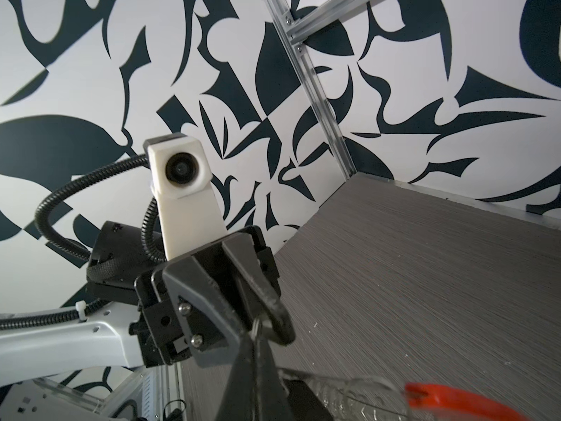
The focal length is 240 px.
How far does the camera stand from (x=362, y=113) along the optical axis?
2.025 ft

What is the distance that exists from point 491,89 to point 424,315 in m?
0.34

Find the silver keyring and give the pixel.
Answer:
(256, 328)

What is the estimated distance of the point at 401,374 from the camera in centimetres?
37.3

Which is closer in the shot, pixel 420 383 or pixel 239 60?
pixel 420 383

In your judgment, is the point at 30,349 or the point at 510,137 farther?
the point at 510,137

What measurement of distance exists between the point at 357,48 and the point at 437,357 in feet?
1.76

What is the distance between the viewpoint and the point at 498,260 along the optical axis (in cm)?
41.8

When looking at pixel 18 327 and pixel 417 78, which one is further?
pixel 417 78

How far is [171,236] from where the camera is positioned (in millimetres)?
149

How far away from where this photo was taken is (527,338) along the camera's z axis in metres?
0.34

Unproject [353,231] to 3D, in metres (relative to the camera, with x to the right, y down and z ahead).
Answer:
(0.178, 0.049, 0.608)

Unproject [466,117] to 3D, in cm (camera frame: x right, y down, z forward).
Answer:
(31.6, -15.0, 44.2)

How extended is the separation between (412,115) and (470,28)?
166 millimetres

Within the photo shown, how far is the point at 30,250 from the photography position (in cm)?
46.1

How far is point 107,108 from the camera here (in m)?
0.47

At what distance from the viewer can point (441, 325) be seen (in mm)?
393

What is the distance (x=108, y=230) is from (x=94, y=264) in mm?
30
